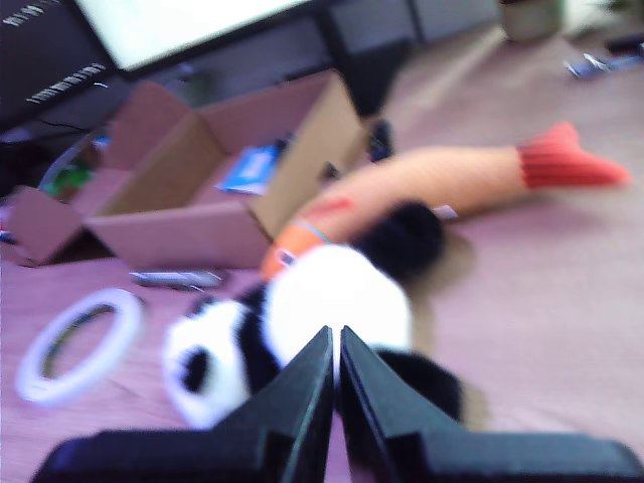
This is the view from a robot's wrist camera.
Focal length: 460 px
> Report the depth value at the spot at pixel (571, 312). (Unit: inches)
Looks like 9.8 in.
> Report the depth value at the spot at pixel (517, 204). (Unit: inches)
Looks like 12.8 in.
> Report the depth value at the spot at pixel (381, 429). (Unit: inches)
Looks like 3.1 in.
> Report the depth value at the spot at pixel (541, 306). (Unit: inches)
Looks like 10.2 in.
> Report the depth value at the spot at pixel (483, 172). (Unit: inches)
Looks like 12.0 in.
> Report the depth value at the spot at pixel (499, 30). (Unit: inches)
Looks like 21.8 in.
